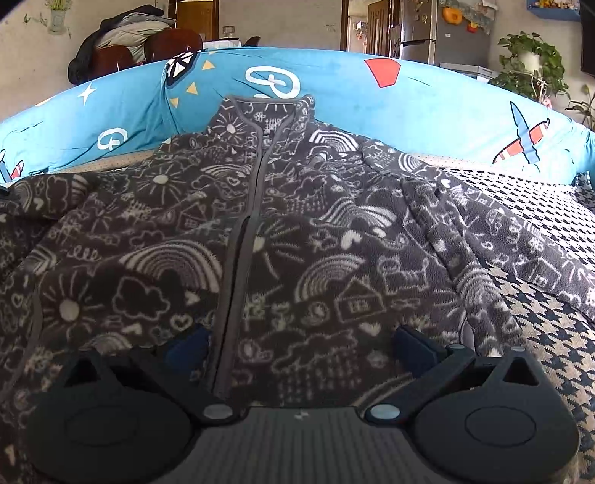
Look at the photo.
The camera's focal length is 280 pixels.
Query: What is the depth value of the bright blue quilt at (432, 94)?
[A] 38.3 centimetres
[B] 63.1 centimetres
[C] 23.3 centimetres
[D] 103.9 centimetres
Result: [A] 38.3 centimetres
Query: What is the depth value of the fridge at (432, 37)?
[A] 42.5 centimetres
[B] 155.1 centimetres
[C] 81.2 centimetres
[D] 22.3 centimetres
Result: [B] 155.1 centimetres
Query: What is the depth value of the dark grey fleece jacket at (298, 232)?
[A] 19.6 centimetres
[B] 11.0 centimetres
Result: [A] 19.6 centimetres
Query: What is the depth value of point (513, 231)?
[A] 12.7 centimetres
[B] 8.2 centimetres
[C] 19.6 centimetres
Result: [C] 19.6 centimetres
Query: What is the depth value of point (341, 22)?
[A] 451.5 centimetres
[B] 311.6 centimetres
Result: [B] 311.6 centimetres
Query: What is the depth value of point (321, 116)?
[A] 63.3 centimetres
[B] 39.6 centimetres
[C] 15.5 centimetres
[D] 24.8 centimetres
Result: [B] 39.6 centimetres
